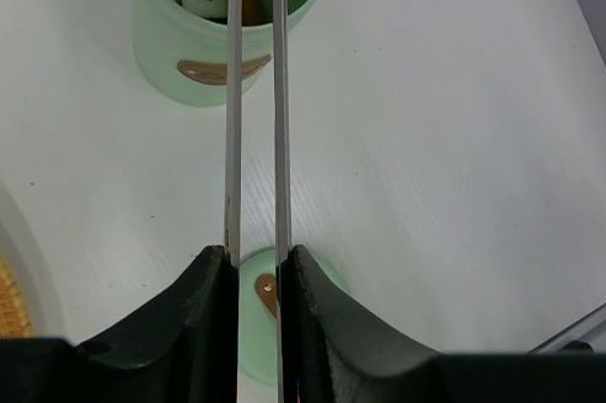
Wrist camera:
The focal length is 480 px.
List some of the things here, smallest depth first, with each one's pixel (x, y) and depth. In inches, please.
1. light green round lid: [257, 327]; 13.9 in
2. brown wooden piece: [266, 285]; 13.9 in

